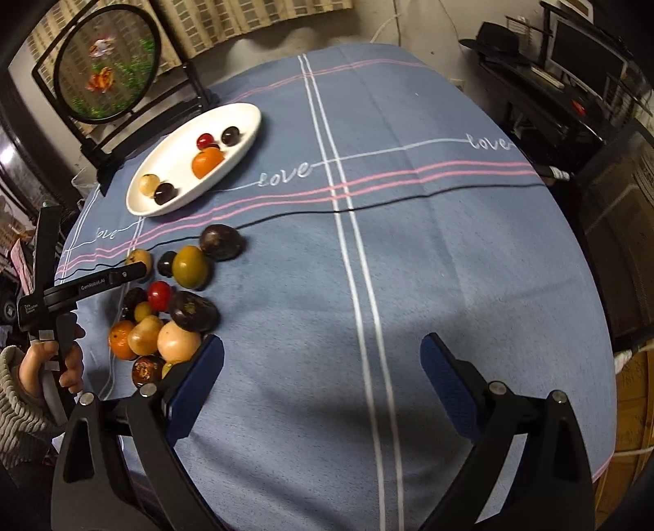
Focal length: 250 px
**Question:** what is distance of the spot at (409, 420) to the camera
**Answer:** Looking through the camera, the spot at (409, 420) is about 5.5 inches away.

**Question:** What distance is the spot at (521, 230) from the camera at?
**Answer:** Relative to the camera, the spot at (521, 230) sits at a depth of 6.8 inches.

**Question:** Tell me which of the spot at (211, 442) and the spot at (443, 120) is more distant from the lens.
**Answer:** For the spot at (211, 442) versus the spot at (443, 120), the deeper object is the spot at (443, 120).

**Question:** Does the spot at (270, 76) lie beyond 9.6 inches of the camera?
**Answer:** Yes.

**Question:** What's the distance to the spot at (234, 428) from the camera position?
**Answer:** The spot at (234, 428) appears at a camera distance of 6.4 inches.

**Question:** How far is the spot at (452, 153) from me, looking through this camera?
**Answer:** From the lens, the spot at (452, 153) is about 8.8 inches away.

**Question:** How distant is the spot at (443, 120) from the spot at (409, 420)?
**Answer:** The spot at (443, 120) lies at a distance from the spot at (409, 420) of about 12.7 inches.

